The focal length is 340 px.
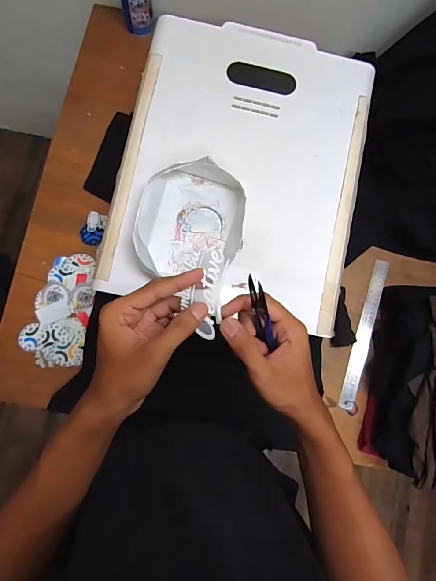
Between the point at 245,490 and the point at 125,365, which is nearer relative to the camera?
the point at 125,365

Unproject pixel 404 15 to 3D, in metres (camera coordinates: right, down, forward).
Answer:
(0.391, -0.576, 0.714)

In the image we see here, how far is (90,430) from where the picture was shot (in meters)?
0.297

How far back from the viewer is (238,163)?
577mm

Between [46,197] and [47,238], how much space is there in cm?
8.5

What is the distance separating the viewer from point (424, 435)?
582mm

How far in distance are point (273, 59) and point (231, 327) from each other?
538mm

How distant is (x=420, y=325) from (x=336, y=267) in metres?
0.198

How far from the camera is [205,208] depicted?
0.564 m

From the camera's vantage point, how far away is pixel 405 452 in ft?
1.980

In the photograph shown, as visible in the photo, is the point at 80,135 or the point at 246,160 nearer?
the point at 246,160

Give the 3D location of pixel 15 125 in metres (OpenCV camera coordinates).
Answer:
(-0.937, -0.762, 1.576)

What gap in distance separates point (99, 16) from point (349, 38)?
571 mm

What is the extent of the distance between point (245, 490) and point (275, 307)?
0.198 metres

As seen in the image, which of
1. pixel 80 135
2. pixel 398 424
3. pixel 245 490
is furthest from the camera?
pixel 80 135

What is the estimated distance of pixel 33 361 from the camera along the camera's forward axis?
0.669m

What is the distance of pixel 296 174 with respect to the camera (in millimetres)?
587

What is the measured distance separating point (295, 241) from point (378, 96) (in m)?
0.341

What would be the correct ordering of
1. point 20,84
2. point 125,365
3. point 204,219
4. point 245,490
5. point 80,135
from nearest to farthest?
point 125,365
point 245,490
point 204,219
point 80,135
point 20,84

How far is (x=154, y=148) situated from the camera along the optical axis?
575mm

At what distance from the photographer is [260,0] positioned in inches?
30.22

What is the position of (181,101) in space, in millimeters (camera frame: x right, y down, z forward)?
(-62, -323, 582)
